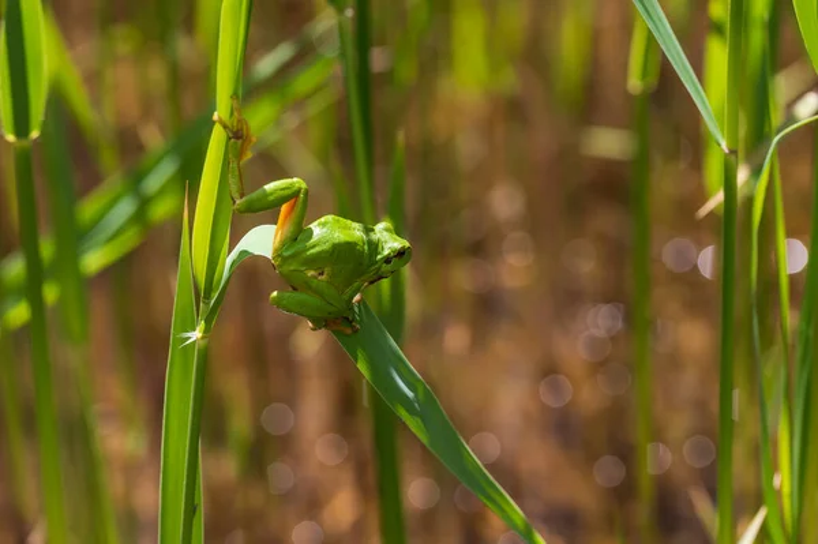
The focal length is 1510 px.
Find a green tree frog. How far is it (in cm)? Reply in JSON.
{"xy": [316, 244], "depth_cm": 35.3}
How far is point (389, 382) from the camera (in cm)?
32.0
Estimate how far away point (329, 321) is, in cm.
33.9
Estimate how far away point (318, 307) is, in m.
0.35
